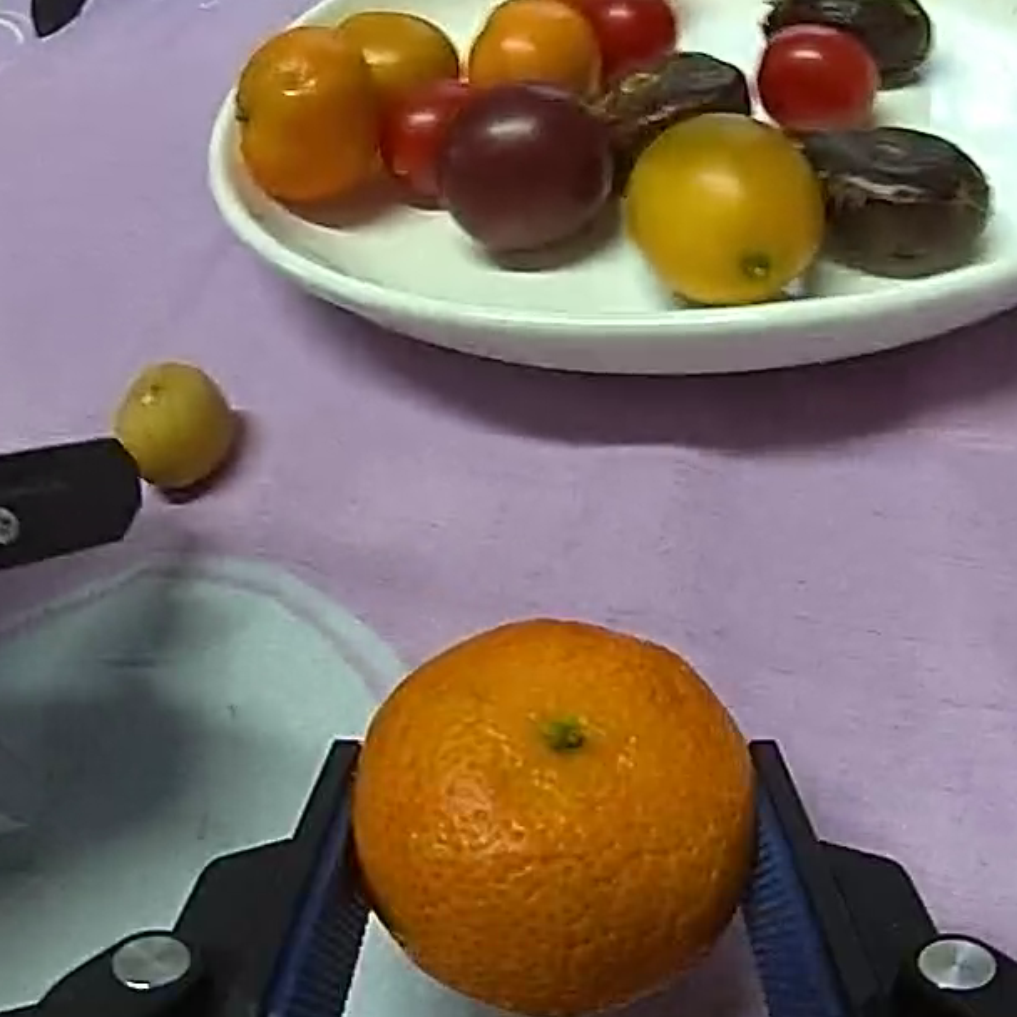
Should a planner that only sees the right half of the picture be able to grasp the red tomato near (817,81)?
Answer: yes
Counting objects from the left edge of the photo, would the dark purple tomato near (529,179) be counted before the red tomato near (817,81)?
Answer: yes
